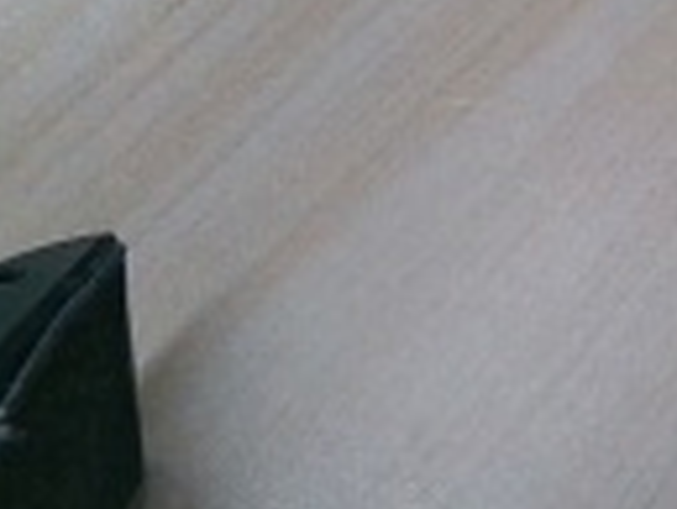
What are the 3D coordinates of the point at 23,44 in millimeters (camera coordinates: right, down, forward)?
(-37, -25, 139)

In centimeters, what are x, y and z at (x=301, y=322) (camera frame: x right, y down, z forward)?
(-0.3, 0.7, 11.9)

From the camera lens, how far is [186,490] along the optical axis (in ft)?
0.370

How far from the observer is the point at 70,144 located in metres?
0.132

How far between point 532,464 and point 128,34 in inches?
2.74

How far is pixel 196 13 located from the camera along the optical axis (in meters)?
0.138

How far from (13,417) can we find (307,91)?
65 millimetres

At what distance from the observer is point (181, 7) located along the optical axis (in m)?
0.139

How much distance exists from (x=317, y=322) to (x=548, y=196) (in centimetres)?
2.8

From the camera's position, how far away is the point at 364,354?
0.117 m

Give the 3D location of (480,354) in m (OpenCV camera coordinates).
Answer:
(0.015, 0.010, 0.115)

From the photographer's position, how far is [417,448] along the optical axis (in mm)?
112

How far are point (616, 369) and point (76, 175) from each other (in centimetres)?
6.2

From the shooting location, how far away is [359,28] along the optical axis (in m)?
0.135

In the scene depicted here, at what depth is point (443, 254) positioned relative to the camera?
0.121 m

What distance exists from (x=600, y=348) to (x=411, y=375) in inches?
0.76

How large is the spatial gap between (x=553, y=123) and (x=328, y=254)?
0.029m

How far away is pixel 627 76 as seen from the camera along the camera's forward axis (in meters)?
0.127
